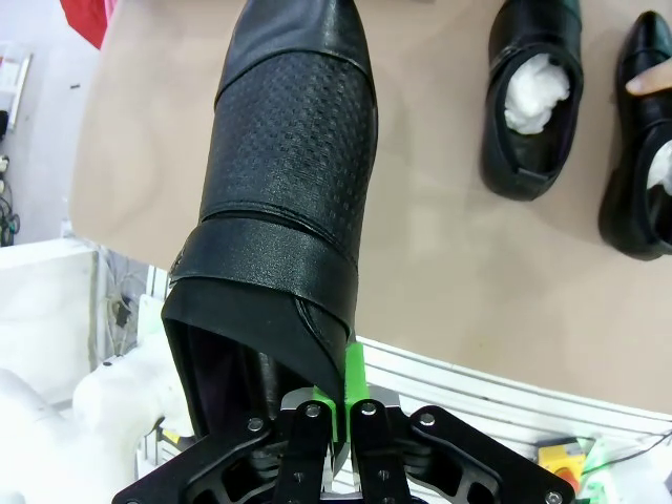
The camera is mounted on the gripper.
What distance is the textured black leather dress shoe at x=289, y=179 from the camera at?
[a] 24.7 centimetres
[b] 12.4 centimetres
[b] 12.4 centimetres
Say which is nearer to the lens: the spot at x=322, y=18 or the spot at x=575, y=259.
[a] the spot at x=575, y=259
[b] the spot at x=322, y=18
[b] the spot at x=322, y=18
Range to the spot at x=58, y=358?
[a] 482.7 centimetres
[b] 76.9 centimetres
[c] 261.6 centimetres
[d] 141.8 centimetres
[d] 141.8 centimetres
Length of the straight line joining the textured black leather dress shoe at x=289, y=179 and the spot at x=78, y=305?
[a] 399.7 centimetres
[b] 184.0 centimetres
[b] 184.0 centimetres
So how far away from us is the spot at x=185, y=173 in this picture?
[a] 72.8 centimetres
[b] 42.8 centimetres
[b] 42.8 centimetres
depth of the spot at x=449, y=105
[a] 21.6 centimetres
[b] 56.6 centimetres
[c] 91.5 centimetres
[d] 35.0 centimetres
[d] 35.0 centimetres
